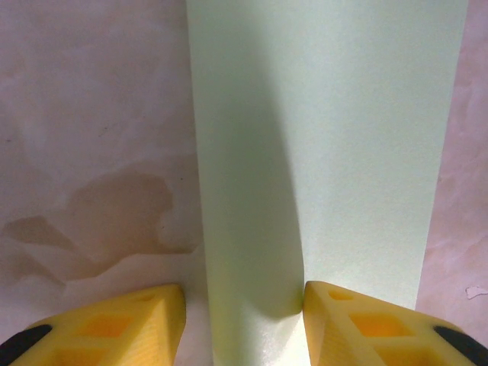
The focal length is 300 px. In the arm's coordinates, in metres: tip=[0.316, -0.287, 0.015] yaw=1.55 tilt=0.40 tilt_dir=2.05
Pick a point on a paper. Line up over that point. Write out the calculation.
Paper: at (335, 137)
Where the gripper would land: (241, 295)
Gap right in the picture: about 0.030 m
Gap up in the picture: about 0.048 m
Picture right, in the arm's axes = (cos(yaw), sin(yaw)) = (cos(1.55), sin(1.55)) = (0.021, 1.000)
Picture up, in the arm's axes = (-sin(yaw), cos(yaw)) = (-1.000, 0.021)
Move = gap right * picture right + gap up * picture up = 0.030 * (0.021, 1.000) + 0.048 * (-1.000, 0.021) = (-0.047, 0.031) m
Goal = tip + move = (0.316, -0.287) + (-0.047, 0.031) = (0.269, -0.256) m
Length of the move = sqrt((-0.047)^2 + 0.031^2) = 0.056 m
Lined up before moving (within 0.02 m)? 0.056 >= 0.02, so no
